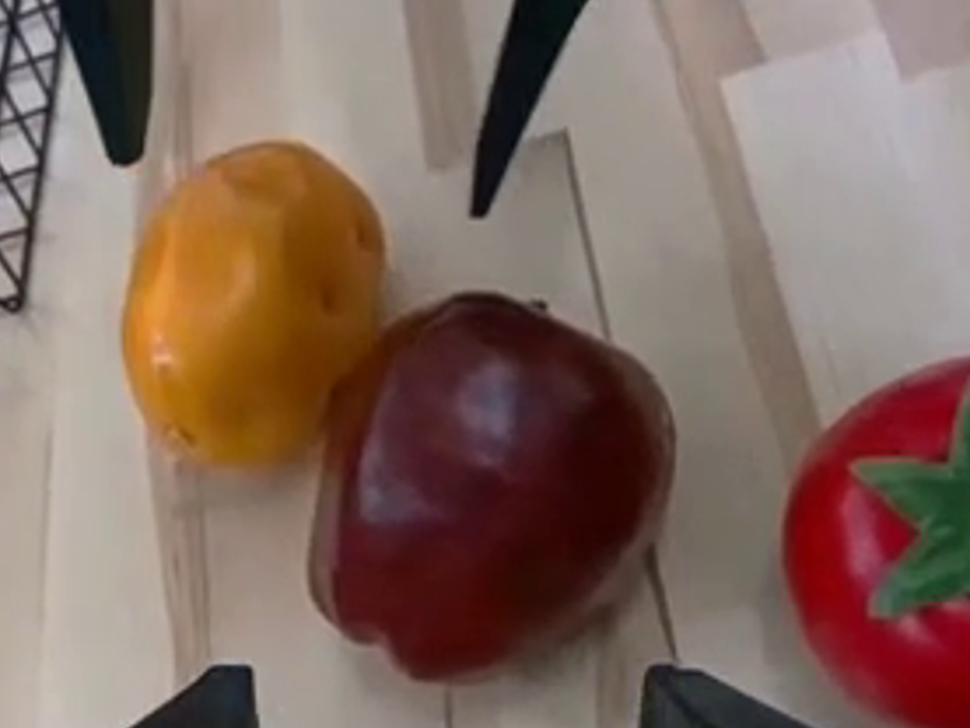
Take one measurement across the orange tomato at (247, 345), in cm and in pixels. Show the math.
Physical size ≈ 8.3 cm
Endpoints: (235, 462), (269, 146)
Apparent size = √((269 - 235)² + (462 - 146)²) = 318 px
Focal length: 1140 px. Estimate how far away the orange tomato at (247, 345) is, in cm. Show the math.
Distance = focal length · physical size / apparent size = 1140 · 8.3 / 318 = 29.8 cm
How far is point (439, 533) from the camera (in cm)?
22.6
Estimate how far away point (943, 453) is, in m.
0.193
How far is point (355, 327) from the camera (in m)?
0.300
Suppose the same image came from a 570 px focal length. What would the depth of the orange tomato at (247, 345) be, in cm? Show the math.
Distance = focal length · physical size / apparent size = 570 · 8.3 / 318 = 14.9 cm
